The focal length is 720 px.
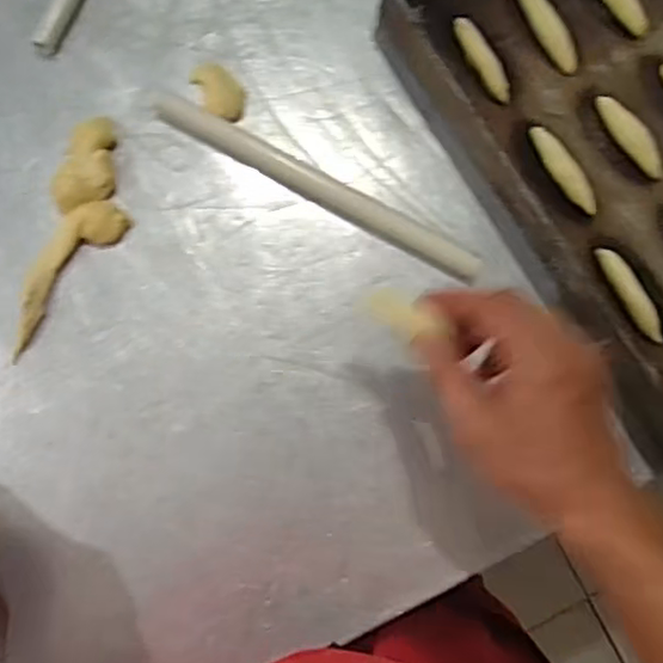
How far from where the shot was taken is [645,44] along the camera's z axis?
60.3 centimetres

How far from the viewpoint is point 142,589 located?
530 millimetres

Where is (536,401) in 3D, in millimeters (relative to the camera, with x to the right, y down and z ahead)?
(105, 36, 393)

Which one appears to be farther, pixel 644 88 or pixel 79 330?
pixel 644 88

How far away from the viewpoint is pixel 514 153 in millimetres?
593

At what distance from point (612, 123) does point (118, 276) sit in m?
0.415

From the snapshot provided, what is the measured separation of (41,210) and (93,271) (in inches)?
2.70

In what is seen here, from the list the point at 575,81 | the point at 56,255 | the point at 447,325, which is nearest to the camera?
the point at 447,325

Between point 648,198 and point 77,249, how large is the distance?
0.455 metres

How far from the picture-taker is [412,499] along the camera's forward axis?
0.564 meters

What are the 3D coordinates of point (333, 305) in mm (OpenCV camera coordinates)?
(1, -22, 572)

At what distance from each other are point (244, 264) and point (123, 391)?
137mm

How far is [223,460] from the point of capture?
550 mm

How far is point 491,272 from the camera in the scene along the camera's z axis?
58.0cm

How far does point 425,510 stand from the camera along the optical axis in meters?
0.563

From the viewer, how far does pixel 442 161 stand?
58.7 cm

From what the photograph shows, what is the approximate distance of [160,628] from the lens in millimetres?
529

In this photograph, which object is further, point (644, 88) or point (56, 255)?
point (644, 88)

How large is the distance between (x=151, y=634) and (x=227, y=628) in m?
0.056

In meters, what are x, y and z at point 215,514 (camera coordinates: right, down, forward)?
(-0.088, 0.137, 0.544)

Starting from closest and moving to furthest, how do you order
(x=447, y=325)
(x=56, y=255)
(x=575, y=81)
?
(x=447, y=325) < (x=56, y=255) < (x=575, y=81)

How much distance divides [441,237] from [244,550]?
0.919 ft
